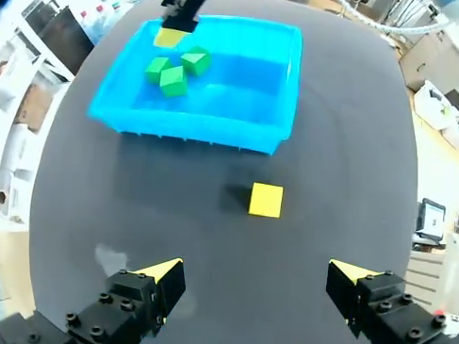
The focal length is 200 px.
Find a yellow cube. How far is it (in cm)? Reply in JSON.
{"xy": [266, 198], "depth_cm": 19.8}
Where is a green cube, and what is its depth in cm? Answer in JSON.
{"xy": [173, 78], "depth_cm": 20.4}
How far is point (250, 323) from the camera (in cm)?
20.7
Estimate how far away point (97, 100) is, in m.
0.156
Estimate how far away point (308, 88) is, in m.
0.254
